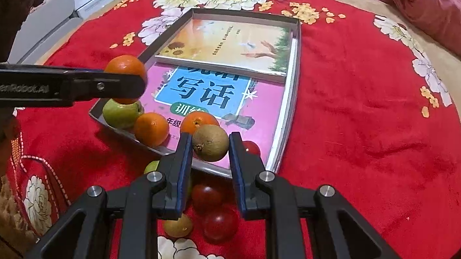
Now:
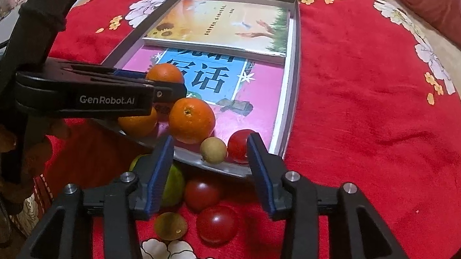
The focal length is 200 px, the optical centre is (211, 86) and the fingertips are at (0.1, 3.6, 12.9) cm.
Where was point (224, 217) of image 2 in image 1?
[225, 218]
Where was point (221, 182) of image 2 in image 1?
[223, 186]
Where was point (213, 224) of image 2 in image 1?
[216, 223]
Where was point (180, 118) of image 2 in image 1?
[189, 129]
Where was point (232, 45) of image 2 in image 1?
[238, 64]
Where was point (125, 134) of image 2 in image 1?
[140, 142]
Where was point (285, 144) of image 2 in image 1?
[281, 154]
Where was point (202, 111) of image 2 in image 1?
[209, 123]
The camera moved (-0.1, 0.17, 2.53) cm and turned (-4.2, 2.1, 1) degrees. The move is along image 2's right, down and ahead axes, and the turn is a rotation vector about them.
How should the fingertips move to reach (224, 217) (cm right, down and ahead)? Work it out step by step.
Match in image 1: (225, 218)
Lens distortion: noticeable, but triangulation still works here
Corrected for the turn = (225, 218) rotated by (4.2, -2.1, -1) degrees = (219, 197)
Parallax in y = 197 − 217 = -20 px
Pixels from centre = 197 − 86 = 111 px
Depth = (focal length × move down − pixels from centre × move ahead) ÷ parallax = (200 × 0.17 − 111 × 2.53) ÷ (-20) = (34 − 280.83) ÷ (-20) = -246.83 ÷ (-20) = 12.3 cm
Right of the camera ≈ 0.9 cm
Down from the camera ≈ 9.6 cm
Offset = (right, down, depth) − fingertips = (0.9, 9.6, 12.3) − (0.1, 3.6, 12.9) = (0.8, 6.0, -0.6) cm
Between the fingers? no
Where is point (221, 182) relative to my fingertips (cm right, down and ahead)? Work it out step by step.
Match in image 1: (223, 186)
Lens distortion: too large to triangulate
Estimated depth ≈ 15.0 cm
Right of the camera ≈ 0.8 cm
Down from the camera ≈ 7.8 cm
Offset = (right, down, depth) − fingertips = (0.8, 7.8, 15.0) − (0.1, 3.6, 12.9) = (0.7, 4.2, 2.1) cm
Between the fingers? no
